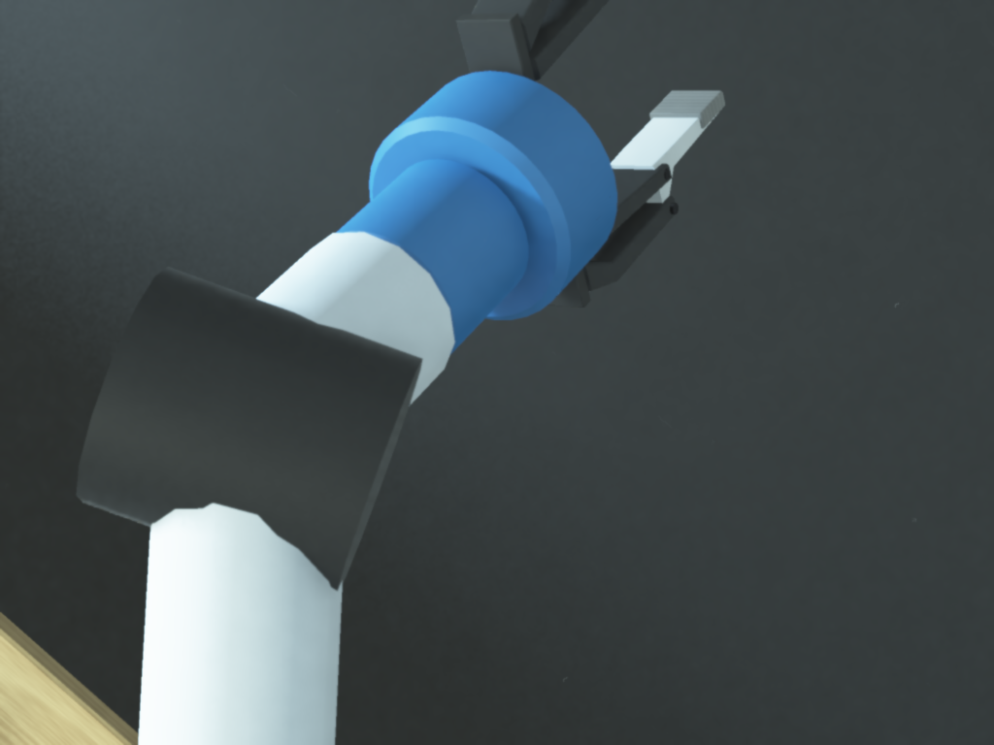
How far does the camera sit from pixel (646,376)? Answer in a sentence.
The depth is 63.6 inches.
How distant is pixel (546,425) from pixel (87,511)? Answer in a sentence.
It comes to 14.3 inches.
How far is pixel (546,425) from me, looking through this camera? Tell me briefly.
63.6 inches or so.
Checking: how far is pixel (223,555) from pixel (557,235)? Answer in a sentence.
That's roughly 6.7 inches.
